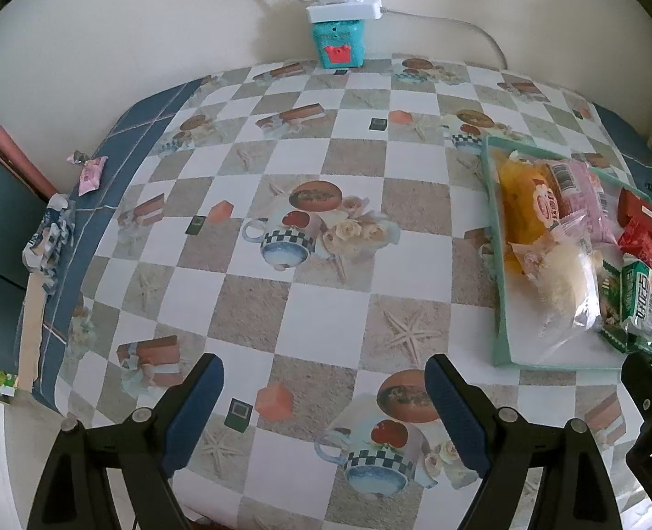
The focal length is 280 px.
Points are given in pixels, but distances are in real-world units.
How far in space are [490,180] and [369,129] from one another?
0.154 m

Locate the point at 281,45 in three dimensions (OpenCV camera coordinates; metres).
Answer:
(-0.082, -0.420, 0.412)

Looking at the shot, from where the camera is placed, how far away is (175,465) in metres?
0.057

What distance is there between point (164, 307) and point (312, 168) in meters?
0.208

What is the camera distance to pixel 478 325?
191 mm

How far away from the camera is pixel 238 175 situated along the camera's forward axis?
0.986 ft

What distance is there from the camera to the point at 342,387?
0.617 feet

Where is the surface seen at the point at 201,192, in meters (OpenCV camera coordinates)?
(-0.145, -0.086, 0.300)

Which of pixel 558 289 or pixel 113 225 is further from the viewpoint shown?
pixel 113 225

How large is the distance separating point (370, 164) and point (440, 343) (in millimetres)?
186

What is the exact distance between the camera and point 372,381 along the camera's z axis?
0.612 feet

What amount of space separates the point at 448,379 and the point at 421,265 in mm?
143

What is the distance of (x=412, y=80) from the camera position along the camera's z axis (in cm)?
34.3

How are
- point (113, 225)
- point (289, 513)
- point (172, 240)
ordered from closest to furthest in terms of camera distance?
point (289, 513) → point (172, 240) → point (113, 225)

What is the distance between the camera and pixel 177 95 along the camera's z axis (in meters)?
0.468

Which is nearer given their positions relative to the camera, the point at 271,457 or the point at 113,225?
the point at 271,457

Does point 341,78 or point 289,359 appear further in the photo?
point 341,78

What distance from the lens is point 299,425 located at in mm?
178

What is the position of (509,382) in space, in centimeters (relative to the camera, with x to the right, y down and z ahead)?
(13.9, 8.6, 16.6)

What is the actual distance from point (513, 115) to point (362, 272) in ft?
1.063

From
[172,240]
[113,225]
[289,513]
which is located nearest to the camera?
[289,513]

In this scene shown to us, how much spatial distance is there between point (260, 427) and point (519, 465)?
0.182 meters

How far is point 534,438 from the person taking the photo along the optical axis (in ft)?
0.171
